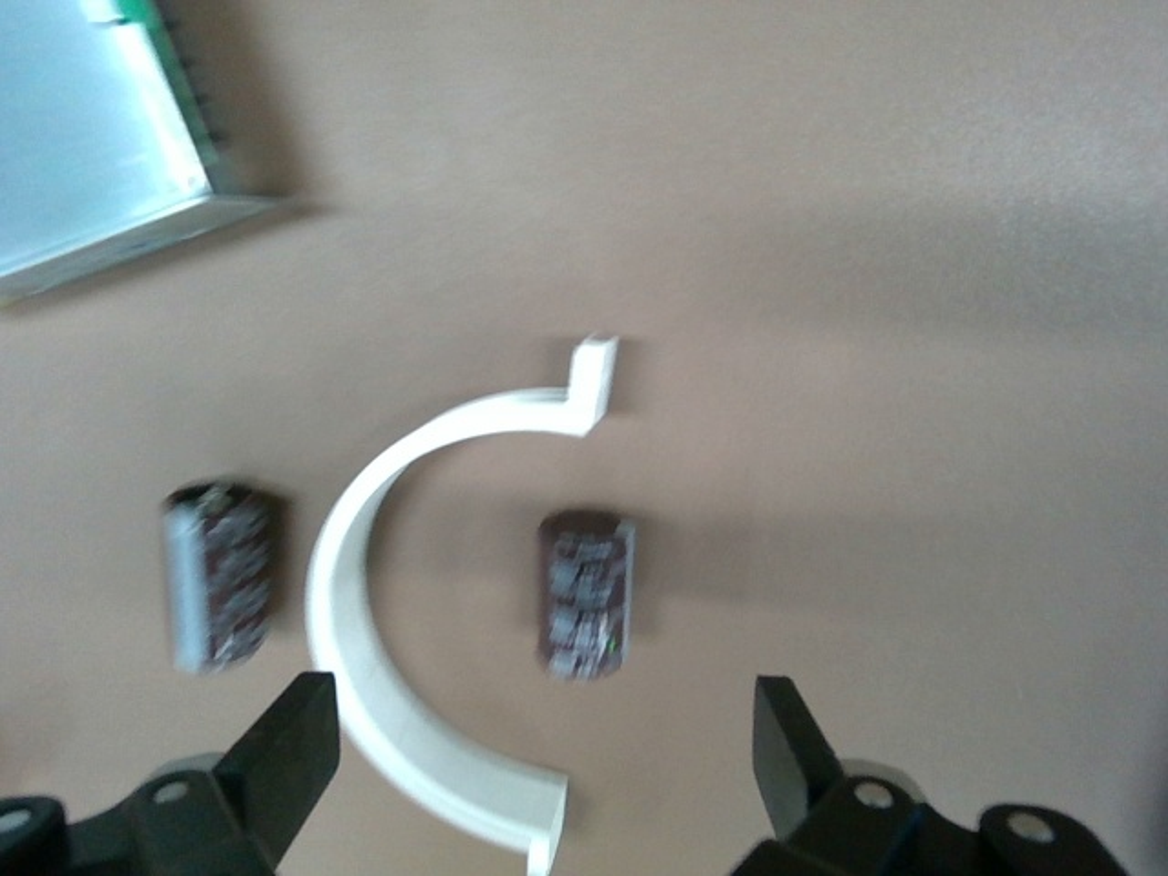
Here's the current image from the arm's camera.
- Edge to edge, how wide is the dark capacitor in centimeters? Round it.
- Around 3 centimeters across.
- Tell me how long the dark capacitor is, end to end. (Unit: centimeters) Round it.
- I'd guess 6 centimeters.
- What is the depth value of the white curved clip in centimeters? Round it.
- I'd say 25 centimeters.
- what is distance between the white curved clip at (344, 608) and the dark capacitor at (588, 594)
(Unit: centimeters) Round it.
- About 9 centimeters apart.
